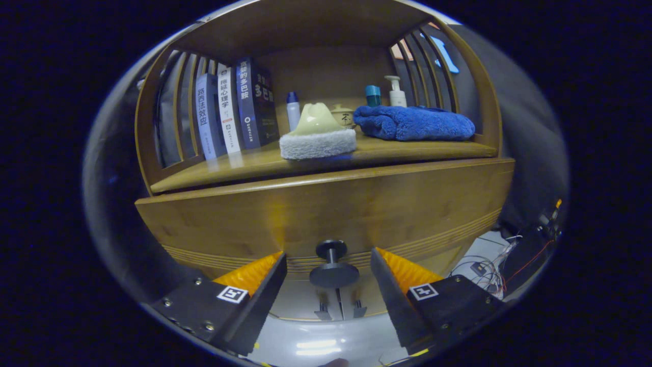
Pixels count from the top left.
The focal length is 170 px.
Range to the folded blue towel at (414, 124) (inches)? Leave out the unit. 6.7
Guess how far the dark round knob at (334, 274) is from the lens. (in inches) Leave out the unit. 4.6
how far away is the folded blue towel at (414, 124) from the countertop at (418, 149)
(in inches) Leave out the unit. 2.1
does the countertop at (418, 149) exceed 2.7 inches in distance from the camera yep
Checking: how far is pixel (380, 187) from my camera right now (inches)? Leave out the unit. 4.8
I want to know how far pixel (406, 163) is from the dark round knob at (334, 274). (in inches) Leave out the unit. 5.1
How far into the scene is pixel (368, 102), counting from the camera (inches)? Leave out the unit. 14.6
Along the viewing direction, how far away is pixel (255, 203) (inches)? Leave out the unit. 4.7
